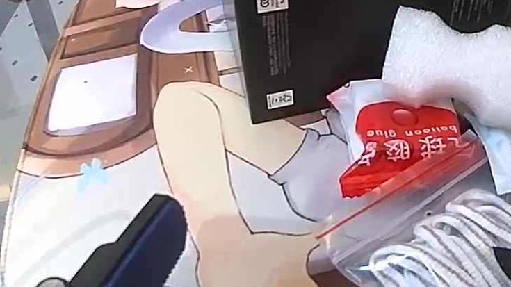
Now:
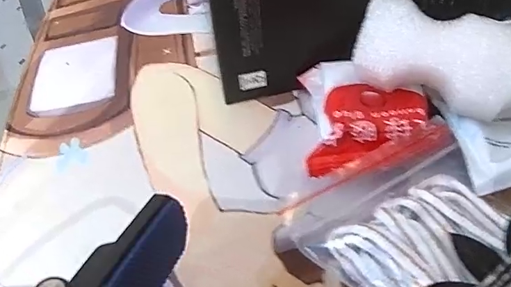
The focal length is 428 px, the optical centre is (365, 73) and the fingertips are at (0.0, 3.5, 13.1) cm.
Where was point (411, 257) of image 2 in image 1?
[457, 273]
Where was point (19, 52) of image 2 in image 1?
[30, 69]
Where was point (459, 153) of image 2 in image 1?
[488, 163]
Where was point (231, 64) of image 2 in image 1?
[257, 83]
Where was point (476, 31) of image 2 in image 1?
[502, 42]
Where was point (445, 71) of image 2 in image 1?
[474, 83]
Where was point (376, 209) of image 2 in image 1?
[416, 228]
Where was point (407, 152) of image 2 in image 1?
[440, 168]
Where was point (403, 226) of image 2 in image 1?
[446, 243]
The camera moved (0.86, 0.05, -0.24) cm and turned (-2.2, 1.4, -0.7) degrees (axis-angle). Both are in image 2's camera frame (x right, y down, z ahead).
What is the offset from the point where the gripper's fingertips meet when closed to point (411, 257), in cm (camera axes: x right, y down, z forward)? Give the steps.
Match in image 1: (457, 273)
Lens distortion: too large to triangulate
Estimated depth: about 12.6 cm
Right of the camera: about 1.5 cm
Down from the camera: about 5.8 cm
From the fingertips = (right, down, depth) - fingertips = (1.5, 5.8, 12.6) - (0.0, 3.5, 13.1) = (1.5, 2.3, -0.5) cm
Would closing now pinch that exact spot? no
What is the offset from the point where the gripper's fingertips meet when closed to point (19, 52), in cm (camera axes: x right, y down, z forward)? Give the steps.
Match in image 1: (30, 69)
Lens distortion: too large to triangulate
Estimated depth: about 22.4 cm
Right of the camera: about -24.1 cm
Down from the camera: about -1.5 cm
From the fingertips = (right, down, depth) - fingertips = (-24.1, -1.5, 22.4) - (0.0, 3.5, 13.1) = (-24.1, -5.0, 9.3) cm
Would closing now pinch that exact spot? no
